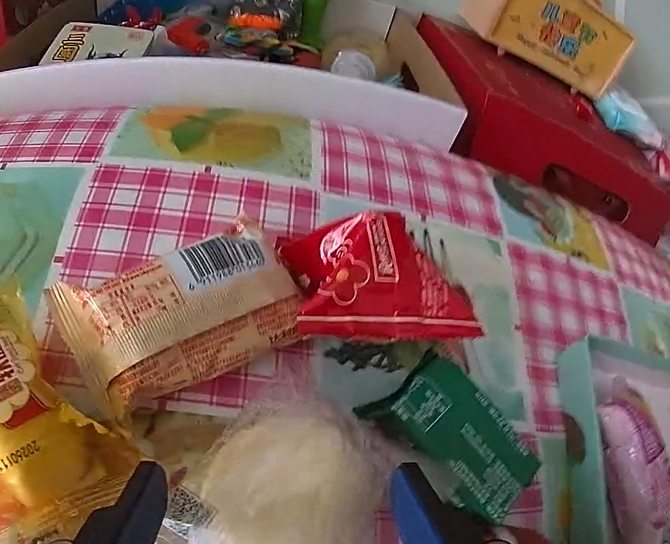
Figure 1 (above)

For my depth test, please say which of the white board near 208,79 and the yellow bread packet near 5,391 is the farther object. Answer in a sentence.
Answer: Of the white board near 208,79 and the yellow bread packet near 5,391, the one sitting further away is the white board.
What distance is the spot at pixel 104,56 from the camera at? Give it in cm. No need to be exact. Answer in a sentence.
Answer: From where the picture was taken, the spot at pixel 104,56 is about 31 cm away.
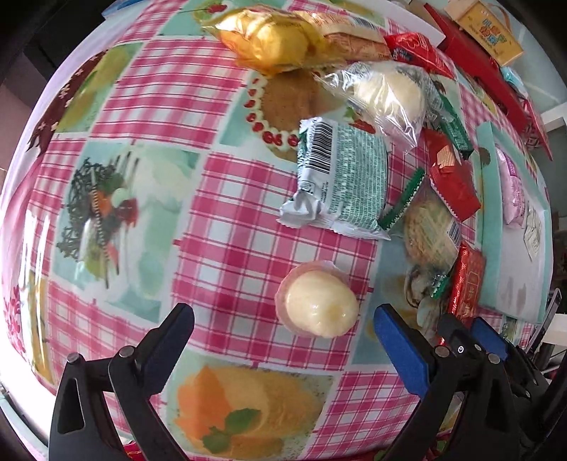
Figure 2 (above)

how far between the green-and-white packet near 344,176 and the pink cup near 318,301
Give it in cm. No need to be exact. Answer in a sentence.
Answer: The actual distance between the green-and-white packet near 344,176 and the pink cup near 318,301 is close to 6 cm.
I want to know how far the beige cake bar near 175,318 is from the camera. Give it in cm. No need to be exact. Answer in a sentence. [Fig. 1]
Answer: The beige cake bar near 175,318 sits 13 cm from the camera.
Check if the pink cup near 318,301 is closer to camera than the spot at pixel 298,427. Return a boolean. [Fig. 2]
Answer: True
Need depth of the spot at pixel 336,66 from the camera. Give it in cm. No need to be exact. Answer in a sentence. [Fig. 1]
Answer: The distance between the camera and the spot at pixel 336,66 comes out to 33 cm.
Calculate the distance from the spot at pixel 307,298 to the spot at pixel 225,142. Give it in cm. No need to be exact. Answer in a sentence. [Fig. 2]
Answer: Taking depth into account, the spot at pixel 307,298 and the spot at pixel 225,142 are 10 cm apart.
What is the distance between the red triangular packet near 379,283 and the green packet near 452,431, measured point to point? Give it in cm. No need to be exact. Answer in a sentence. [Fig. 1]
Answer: A straight line from the red triangular packet near 379,283 to the green packet near 452,431 would be 6 cm long.
